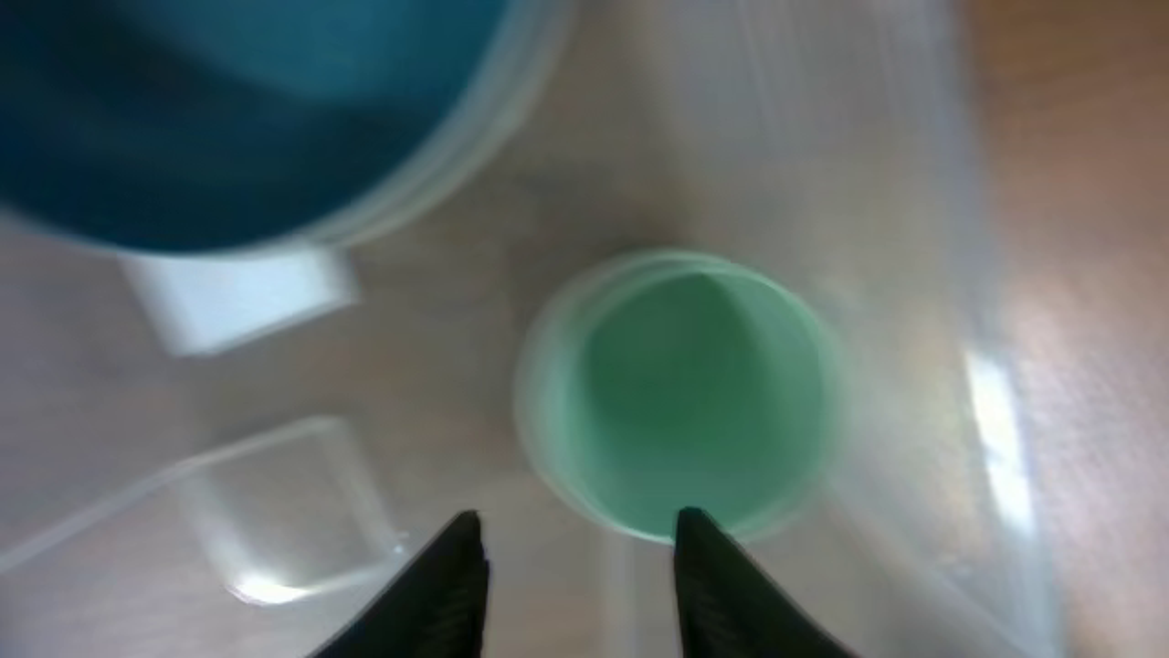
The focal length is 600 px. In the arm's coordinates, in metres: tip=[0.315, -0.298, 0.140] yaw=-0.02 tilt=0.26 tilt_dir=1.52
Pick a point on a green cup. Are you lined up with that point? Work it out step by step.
Green cup: at (676, 392)
Spot straight below the gripper: (581, 341)
Gap right in the image ~ 0.039 m
Gap up in the image ~ -0.021 m
Image right, in the arm's axes = (cos(yaw), sin(yaw)) = (cos(-0.02), sin(-0.02)) = (1.000, -0.020)
Image up, in the arm's axes = (-sin(yaw), cos(yaw)) = (0.020, 1.000)
Move = gap right * image right + gap up * image up = 0.039 * (1.000, -0.020) + (-0.021) * (0.020, 1.000) = (0.039, -0.022) m
Target = tip + move = (0.315, -0.298) + (0.039, -0.022) = (0.354, -0.320) m
Distance to move = sqrt(0.039**2 + (-0.022)**2) = 0.045 m
Lined up (within 0.02 m)? 0.045 >= 0.02, so no
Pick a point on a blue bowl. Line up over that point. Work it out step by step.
Blue bowl: at (209, 117)
Spot straight below the gripper: (581, 341)
Gap right in the image ~ -0.124 m
Gap up in the image ~ 0.081 m
Image right, in the arm's axes = (cos(yaw), sin(yaw)) = (cos(-0.02), sin(-0.02)) = (1.000, -0.020)
Image up, in the arm's axes = (-sin(yaw), cos(yaw)) = (0.020, 1.000)
Move = gap right * image right + gap up * image up = -0.124 * (1.000, -0.020) + 0.081 * (0.020, 1.000) = (-0.122, 0.083) m
Target = tip + move = (0.315, -0.298) + (-0.122, 0.083) = (0.193, -0.215) m
Distance to move = sqrt((-0.122)**2 + 0.083**2) = 0.148 m
Lined up before the move (within 0.02 m)? 0.148 >= 0.02, so no
